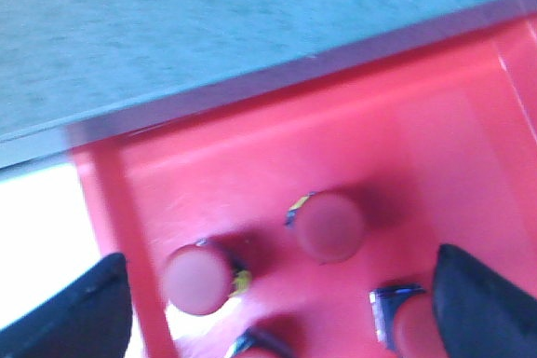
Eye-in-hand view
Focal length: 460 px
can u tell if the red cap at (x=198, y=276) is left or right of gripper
Left.
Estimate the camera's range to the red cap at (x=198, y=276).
23.7 centimetres.
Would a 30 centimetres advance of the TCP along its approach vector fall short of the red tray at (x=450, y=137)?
Nope.
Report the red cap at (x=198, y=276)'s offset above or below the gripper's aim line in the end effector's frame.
Down by 6.9 centimetres.
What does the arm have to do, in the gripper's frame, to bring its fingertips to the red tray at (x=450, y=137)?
Right by 11.7 centimetres, down by 2.9 centimetres, forward by 21.4 centimetres.
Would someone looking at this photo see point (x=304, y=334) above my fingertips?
Nope.
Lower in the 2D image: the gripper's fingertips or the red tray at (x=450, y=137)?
The gripper's fingertips.
